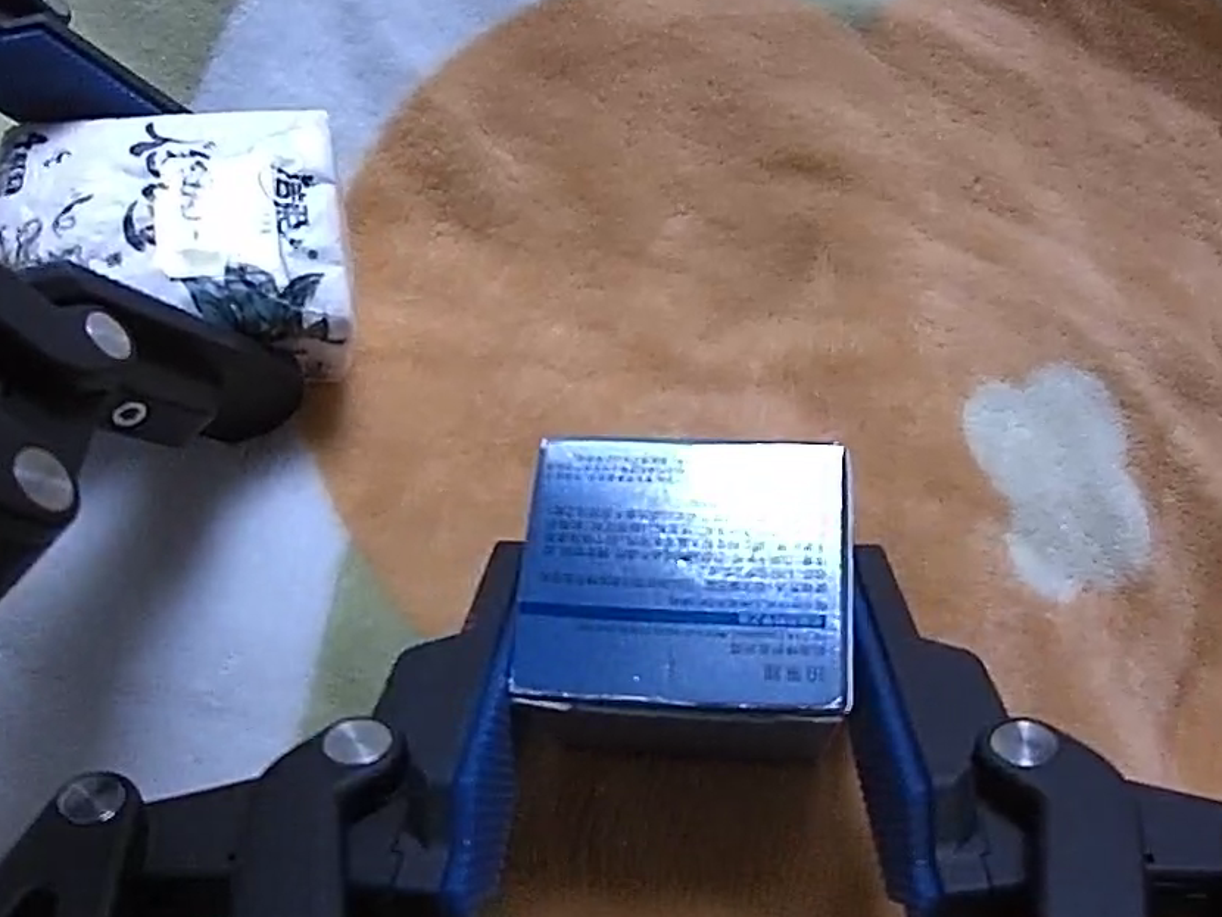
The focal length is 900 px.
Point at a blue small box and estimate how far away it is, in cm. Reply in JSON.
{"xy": [683, 585], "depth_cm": 9.7}
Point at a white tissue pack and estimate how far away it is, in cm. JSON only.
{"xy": [218, 220], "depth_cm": 12.6}
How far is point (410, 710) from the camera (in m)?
0.081
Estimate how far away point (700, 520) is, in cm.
10.1
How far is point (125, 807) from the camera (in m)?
0.061
